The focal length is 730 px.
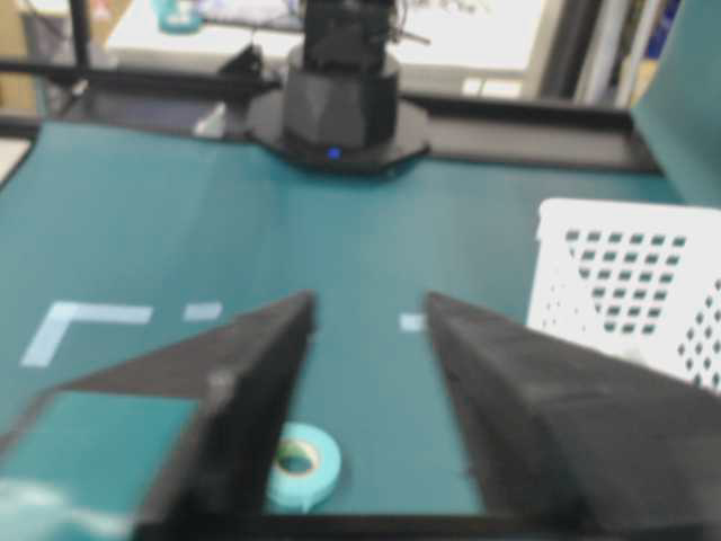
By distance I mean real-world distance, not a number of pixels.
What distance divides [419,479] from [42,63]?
0.761m

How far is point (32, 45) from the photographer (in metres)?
2.860

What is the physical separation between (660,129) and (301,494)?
0.638 meters

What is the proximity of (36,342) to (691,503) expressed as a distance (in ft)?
1.688

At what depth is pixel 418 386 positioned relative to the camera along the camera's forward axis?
51.8 centimetres

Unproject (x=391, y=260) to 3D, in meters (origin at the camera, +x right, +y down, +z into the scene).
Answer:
(0.031, -0.018, 0.643)

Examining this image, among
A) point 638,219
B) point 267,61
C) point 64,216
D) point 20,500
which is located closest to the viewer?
point 20,500

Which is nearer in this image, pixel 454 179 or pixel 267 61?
pixel 454 179

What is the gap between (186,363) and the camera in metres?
0.109

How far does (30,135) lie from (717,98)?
0.722 m

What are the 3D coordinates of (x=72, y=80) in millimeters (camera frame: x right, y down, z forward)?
(-358, -254, 925)

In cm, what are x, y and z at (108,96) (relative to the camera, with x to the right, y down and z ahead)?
(-29.6, -22.2, 87.7)

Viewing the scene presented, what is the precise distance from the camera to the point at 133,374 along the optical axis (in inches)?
3.84

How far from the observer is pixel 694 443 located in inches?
3.20

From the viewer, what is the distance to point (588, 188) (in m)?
0.787

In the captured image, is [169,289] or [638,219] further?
[169,289]

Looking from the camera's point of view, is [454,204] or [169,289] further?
[454,204]

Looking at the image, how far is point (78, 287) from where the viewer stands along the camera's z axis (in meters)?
0.574

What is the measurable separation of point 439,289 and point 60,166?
402mm

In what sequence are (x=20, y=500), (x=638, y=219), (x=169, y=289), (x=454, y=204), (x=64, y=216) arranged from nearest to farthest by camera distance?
(x=20, y=500) → (x=638, y=219) → (x=169, y=289) → (x=64, y=216) → (x=454, y=204)

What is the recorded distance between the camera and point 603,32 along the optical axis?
2611 millimetres

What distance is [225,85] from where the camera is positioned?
3.001 feet
